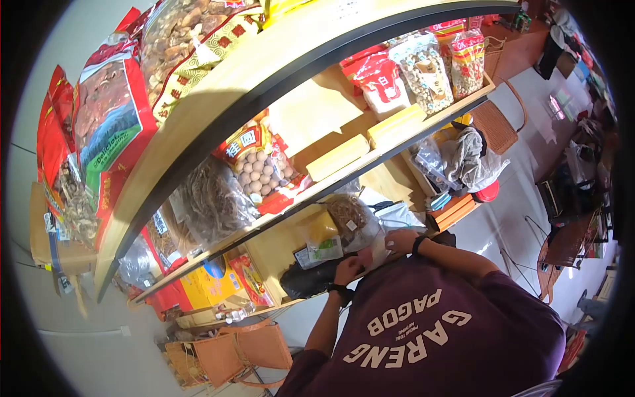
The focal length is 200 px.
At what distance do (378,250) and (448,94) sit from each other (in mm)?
582

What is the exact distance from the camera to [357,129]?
0.526m

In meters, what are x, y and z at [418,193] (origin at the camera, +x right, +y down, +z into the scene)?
(0.451, -0.007, 0.822)

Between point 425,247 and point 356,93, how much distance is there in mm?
475

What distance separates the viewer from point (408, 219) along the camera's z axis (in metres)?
0.809

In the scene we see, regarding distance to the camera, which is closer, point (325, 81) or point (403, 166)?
point (325, 81)

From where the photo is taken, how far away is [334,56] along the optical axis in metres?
0.179

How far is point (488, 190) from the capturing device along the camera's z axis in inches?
23.04

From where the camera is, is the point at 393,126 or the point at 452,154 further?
the point at 452,154

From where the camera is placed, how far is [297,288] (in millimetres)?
902

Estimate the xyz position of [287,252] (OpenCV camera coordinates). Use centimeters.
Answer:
(-14.4, 29.0, 98.1)

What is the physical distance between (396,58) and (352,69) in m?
0.115

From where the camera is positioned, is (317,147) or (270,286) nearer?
(317,147)

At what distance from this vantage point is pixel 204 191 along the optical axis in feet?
1.618

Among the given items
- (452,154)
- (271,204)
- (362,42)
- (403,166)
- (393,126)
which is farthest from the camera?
(403,166)

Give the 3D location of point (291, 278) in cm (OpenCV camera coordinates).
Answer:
(-11.9, 40.5, 91.6)

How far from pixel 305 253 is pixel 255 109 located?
824 mm

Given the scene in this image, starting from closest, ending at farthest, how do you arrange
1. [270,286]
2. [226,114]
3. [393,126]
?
[226,114], [393,126], [270,286]

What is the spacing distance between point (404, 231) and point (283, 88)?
575mm

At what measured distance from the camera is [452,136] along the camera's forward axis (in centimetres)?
58.6

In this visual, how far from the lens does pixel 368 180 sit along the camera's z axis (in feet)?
2.910

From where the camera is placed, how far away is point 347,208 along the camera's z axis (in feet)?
2.824

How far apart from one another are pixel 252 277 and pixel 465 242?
5.153ft
